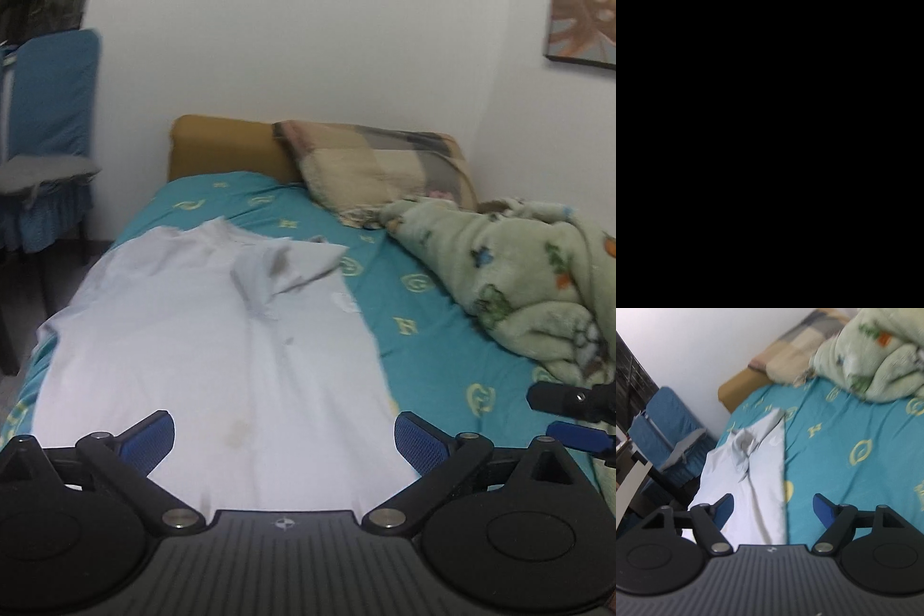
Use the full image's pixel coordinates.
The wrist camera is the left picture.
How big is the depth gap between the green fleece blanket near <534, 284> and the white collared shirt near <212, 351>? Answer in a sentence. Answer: With the white collared shirt near <212, 351> set to zero depth, the green fleece blanket near <534, 284> sits at 0.152 m.
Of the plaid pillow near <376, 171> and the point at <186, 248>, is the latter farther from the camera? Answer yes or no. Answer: No.
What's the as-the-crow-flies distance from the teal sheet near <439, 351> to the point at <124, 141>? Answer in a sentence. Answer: Measured in 3D, the distance from the teal sheet near <439, 351> to the point at <124, 141> is 1.220 m.
